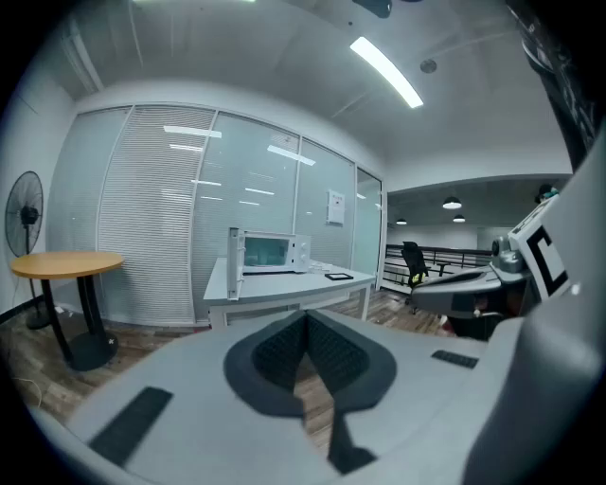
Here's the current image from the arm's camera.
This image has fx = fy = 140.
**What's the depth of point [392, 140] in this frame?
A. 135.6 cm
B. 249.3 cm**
B.

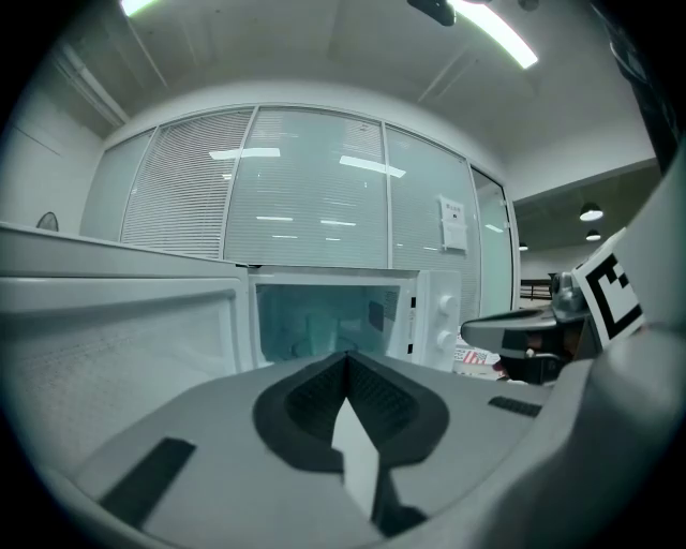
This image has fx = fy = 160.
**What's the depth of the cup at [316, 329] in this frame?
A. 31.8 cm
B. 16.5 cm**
A.

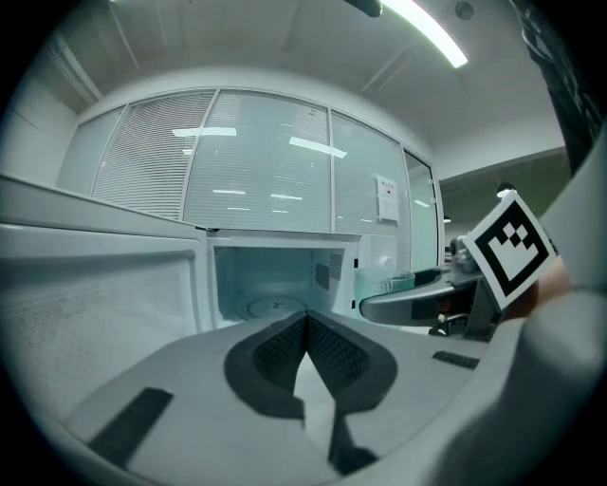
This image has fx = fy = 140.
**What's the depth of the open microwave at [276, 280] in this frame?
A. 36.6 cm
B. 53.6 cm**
B.

